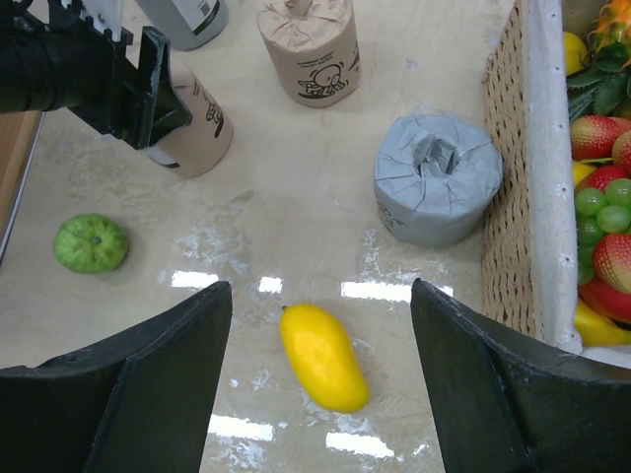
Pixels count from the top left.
To reach the tan roll at (310, 34), the hand has to go left.
To reach the fruit box at (533, 142), the hand has to go right.
Measured along the approach axis, the fingertips are short of the tan roll at (310, 34) by 341 millimeters.
The side-to-side move that centers the gripper on the yellow mango at (316, 342) is 5 millimeters to the left.
In the gripper's forward direction, the gap from the tips to the fruit box at (533, 142) measures 151 millimeters.
For the fingertips to be even with the yellow mango at (316, 342), the arm must advance 83 millimeters.
